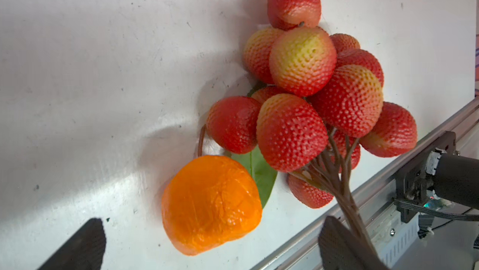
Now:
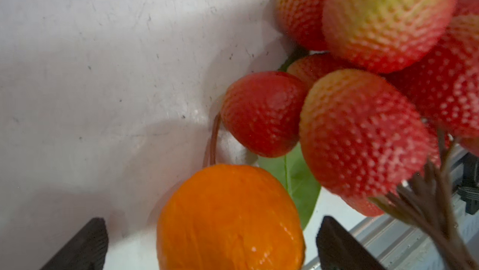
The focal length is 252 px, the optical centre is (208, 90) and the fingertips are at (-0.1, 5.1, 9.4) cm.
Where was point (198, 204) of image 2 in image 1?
[193, 176]
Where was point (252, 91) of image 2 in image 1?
[227, 108]
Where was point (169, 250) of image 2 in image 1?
[174, 207]
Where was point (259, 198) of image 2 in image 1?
[232, 173]
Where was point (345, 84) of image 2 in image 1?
[280, 101]
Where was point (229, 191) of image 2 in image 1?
[213, 168]
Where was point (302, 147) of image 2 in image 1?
[258, 143]
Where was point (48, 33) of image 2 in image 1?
[99, 67]
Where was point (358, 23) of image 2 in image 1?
[284, 67]
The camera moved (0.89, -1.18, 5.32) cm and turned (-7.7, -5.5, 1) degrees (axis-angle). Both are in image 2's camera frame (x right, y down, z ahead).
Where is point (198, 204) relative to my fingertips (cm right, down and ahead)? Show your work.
Same point in image 1: (193, 176)
Lens distortion: small
Corrected for the turn = (193, 176) rotated by (7.7, 5.5, -1) degrees = (219, 140)
Parallax in y = 140 - 204 = -64 px
Pixels from centre = 140 - 90 = 50 px
Depth = (focal length * move down - pixels from centre * move ahead) / parallax = (252 * (-1.18) - 50 * 5.32) / (-64) = (-297.36 - 266) / (-64) = -563.36 / (-64) = 8.8 cm
Right of the camera ~ -0.3 cm
Down from the camera ~ 3.7 cm
Offset = (right, down, depth) - fingertips = (-0.3, 3.7, 8.8) - (-0.1, 5.1, 9.4) = (-0.2, -1.4, -0.6) cm
Between the fingers? maybe
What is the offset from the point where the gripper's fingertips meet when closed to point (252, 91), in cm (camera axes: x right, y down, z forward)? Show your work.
Same point in image 1: (227, 108)
Lens distortion: small, but non-square pixels can throw off triangulation
Estimated depth ~ 10.1 cm
Right of the camera = (x - centre x) * depth / focal length = (252 - 208) * 10.1 / 252 = 1.8 cm
Down from the camera = (y - centre y) * depth / focal length = (91 - 90) * 10.1 / 252 = 0.0 cm
Offset = (right, down, depth) - fingertips = (1.8, 0.0, 10.1) - (-0.1, 5.1, 9.4) = (1.9, -5.1, 0.7) cm
Between the fingers? no
